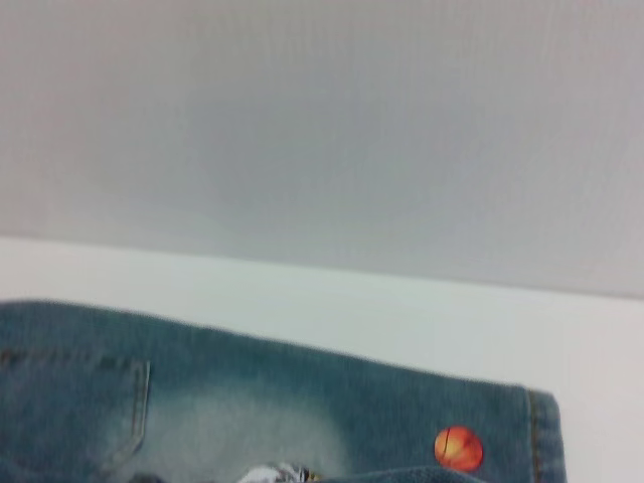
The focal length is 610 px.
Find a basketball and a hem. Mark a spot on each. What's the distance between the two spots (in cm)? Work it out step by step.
Basketball: at (457, 447), depth ~ 35.4 cm
Hem: at (539, 432), depth ~ 36.1 cm
Offset across the image ~ 5.0 cm
Depth offset = 36.1 - 35.4 = 0.7 cm
Total distance = sqrt(offset across the image**2 + depth offset**2) = sqrt(5.0**2 + 0.7**2) = 5.0 cm
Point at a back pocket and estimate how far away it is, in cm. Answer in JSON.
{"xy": [81, 401], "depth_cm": 39.7}
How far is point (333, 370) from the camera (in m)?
0.403
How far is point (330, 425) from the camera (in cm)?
37.4
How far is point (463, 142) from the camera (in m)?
0.393
